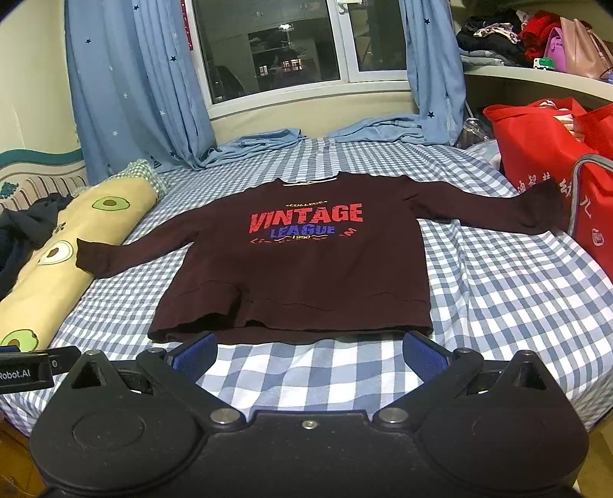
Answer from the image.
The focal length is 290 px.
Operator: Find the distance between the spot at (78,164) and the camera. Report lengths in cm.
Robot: 127.1 cm
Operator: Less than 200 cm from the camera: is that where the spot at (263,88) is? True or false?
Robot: True
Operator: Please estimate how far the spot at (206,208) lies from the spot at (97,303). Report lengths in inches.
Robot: 16.7 in
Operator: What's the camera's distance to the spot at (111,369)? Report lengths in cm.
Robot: 6.6 cm
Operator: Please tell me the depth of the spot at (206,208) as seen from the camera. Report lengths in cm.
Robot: 81.6 cm
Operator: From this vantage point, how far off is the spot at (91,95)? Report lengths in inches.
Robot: 44.6 in
